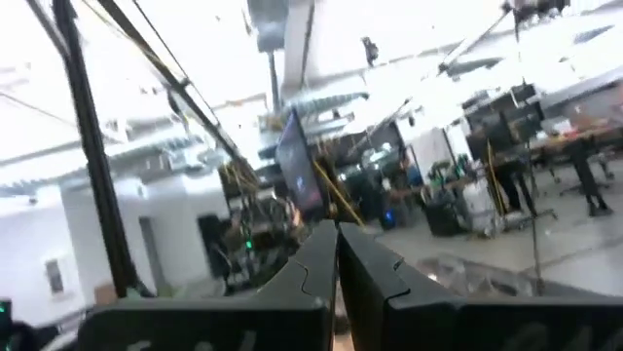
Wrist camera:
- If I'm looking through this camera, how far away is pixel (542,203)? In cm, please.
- 491.3 cm from the camera.
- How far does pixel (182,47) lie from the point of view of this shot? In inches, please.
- It's 135.2 in away.
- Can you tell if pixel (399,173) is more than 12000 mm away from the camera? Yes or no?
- no
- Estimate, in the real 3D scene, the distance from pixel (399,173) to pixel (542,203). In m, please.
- Best guess: 2.233 m.
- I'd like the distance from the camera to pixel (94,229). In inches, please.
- I'd estimate 148.0 in.
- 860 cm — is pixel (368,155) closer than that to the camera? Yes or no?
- yes
